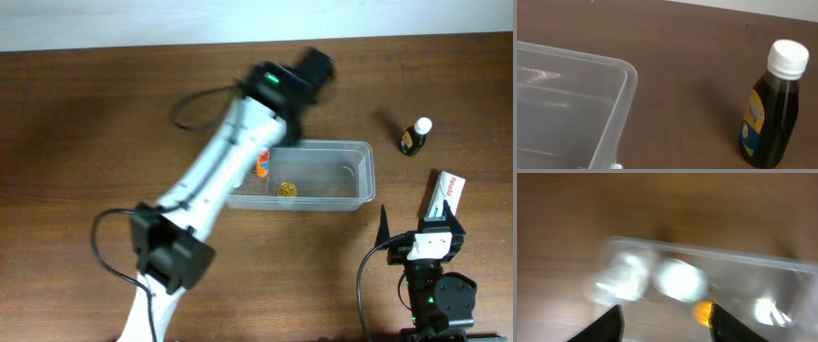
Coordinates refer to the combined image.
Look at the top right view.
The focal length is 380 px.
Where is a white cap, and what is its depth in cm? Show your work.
Position in the image: (788, 59)
Edge pixels: (781, 77), (793, 41)
Span in pixels = sqrt((793 - 781)**2 + (77 - 41)**2) = 38 px
Physical span ~ 3.0 cm
Depth = focal length * physical span / span in pixels = 380 * 3.0 / 38 = 30.0 cm
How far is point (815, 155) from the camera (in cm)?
36.5
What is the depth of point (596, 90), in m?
0.292
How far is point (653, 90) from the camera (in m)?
0.412
